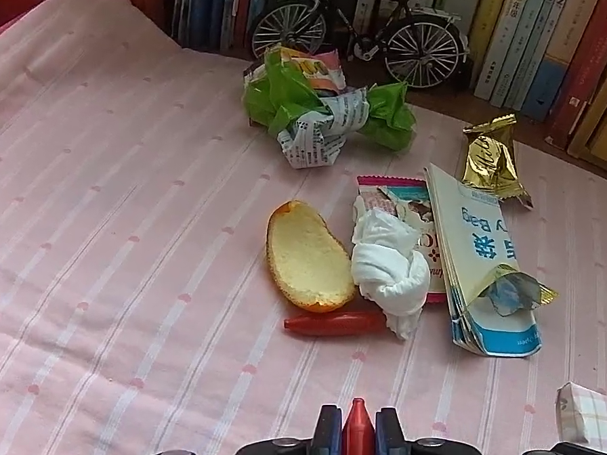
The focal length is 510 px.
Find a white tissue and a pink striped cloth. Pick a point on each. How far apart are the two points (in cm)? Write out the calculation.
White tissue: at (389, 272), depth ≈ 22.3 cm
Pink striped cloth: at (54, 302), depth ≈ 21.6 cm
Offset across the image ≈ 16.3 cm
Depth offset = 22.3 − 21.6 = 0.7 cm
Straight-line distance = √(offset across the image² + depth offset²) = √(16.3² + 0.7²) = 16.3 cm
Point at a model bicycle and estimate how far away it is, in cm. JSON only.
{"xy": [419, 46], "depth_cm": 37.0}
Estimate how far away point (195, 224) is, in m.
0.262
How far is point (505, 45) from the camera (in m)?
0.374
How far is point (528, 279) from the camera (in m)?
0.246
